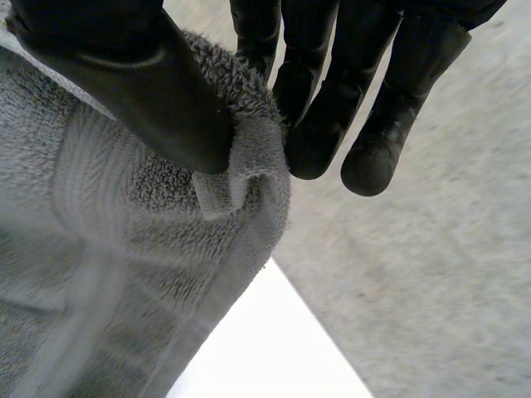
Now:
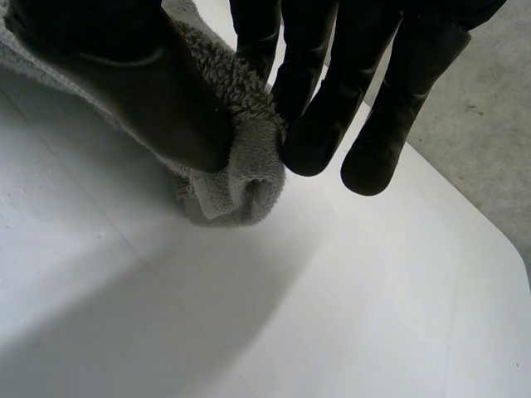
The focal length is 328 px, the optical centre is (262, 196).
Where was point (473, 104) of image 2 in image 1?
[363, 293]
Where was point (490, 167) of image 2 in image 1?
[375, 349]
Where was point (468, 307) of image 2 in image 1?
out of view
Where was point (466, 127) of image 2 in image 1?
[358, 310]
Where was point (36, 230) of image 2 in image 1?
out of view
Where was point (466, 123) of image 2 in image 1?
[358, 307]
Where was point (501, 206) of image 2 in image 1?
[383, 385]
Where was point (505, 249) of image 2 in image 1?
out of view
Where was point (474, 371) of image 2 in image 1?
out of view
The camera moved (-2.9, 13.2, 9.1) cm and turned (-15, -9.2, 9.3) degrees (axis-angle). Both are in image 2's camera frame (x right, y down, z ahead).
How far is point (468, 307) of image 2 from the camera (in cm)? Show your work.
Same point in image 1: out of view, so can't triangulate
Estimated depth ≈ 33.4 cm
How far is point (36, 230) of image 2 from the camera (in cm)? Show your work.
Same point in image 1: out of view, so can't triangulate
Estimated depth ≈ 14.9 cm
